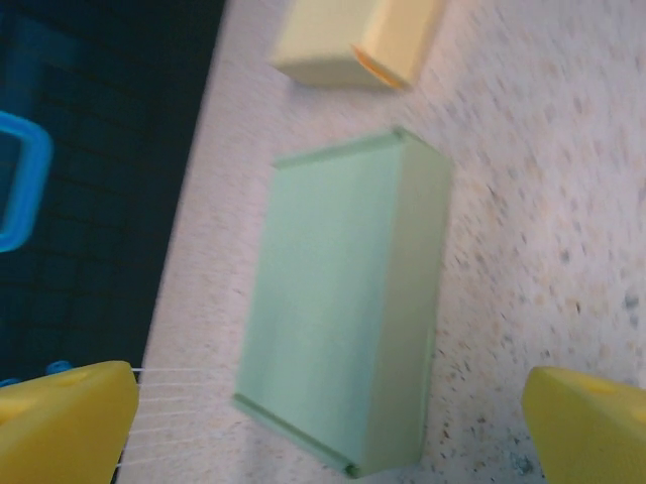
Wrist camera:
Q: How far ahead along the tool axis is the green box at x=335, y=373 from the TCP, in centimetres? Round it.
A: 6
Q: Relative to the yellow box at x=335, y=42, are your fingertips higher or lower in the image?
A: lower
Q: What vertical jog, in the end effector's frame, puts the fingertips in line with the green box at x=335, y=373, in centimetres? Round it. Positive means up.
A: -6
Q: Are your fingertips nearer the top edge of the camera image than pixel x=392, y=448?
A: yes
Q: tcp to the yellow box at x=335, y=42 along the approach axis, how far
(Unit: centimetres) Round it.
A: 19
